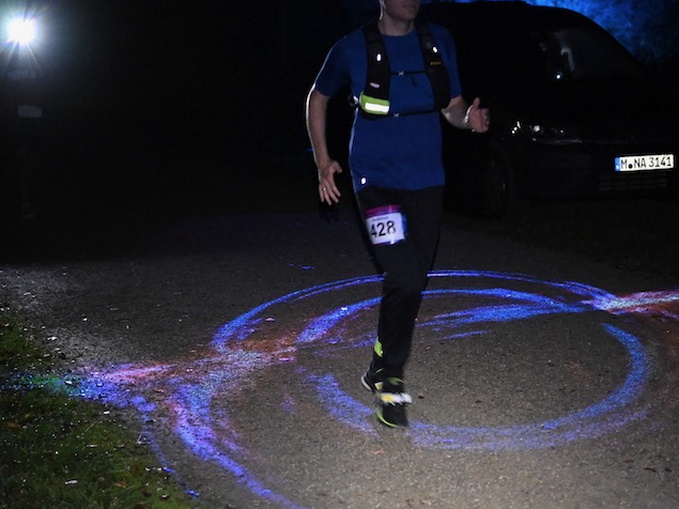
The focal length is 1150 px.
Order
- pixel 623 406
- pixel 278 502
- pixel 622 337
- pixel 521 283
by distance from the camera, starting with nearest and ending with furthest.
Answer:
1. pixel 278 502
2. pixel 623 406
3. pixel 622 337
4. pixel 521 283

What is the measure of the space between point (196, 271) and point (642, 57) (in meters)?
10.5

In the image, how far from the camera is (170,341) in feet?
24.1

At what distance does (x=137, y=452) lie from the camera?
17.5ft

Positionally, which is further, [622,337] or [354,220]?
[354,220]

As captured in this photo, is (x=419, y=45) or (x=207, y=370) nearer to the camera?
(x=419, y=45)

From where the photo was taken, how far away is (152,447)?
17.7 ft

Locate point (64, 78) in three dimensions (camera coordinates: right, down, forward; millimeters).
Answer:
(-10511, -6729, 43690)

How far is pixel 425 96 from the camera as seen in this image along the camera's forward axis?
552 centimetres

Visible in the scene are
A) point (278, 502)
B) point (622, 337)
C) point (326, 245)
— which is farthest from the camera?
point (326, 245)

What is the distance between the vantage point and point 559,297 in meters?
8.24

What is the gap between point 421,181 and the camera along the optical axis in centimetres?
559

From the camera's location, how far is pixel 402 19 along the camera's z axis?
5.48 metres

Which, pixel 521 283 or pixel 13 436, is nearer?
pixel 13 436

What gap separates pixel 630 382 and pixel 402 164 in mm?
1828

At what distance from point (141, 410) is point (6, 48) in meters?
7.93

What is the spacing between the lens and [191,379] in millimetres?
6505

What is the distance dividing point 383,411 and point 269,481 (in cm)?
87

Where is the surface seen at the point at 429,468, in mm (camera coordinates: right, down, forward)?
(394, 939, 5072)

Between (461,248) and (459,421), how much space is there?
471 centimetres

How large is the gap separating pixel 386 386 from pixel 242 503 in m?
1.20

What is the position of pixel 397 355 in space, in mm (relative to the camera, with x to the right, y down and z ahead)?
(286, 499, 5705)

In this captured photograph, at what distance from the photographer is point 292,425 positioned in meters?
5.67
